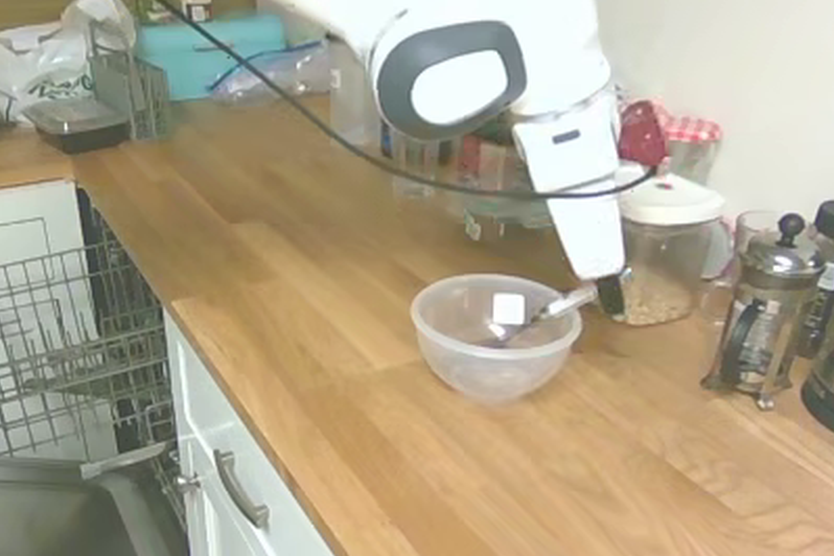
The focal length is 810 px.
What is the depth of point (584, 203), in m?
0.604
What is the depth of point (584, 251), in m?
0.620
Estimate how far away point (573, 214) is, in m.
0.608
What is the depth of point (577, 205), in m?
0.605
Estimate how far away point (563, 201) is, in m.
0.609
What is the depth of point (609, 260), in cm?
62.0
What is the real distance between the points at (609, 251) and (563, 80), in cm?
13.2
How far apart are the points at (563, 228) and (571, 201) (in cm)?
2.1
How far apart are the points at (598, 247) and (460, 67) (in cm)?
17.1
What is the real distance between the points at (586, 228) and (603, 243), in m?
0.018
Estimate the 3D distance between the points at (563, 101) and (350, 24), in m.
0.192
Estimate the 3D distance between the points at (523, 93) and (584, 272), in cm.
14.5
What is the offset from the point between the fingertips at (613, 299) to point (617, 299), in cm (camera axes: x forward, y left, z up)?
-1.2, 0.0, 0.0
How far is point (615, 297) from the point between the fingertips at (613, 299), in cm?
1.4
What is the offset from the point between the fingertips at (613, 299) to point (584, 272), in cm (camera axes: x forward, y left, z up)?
-12.9, 6.7, 1.7
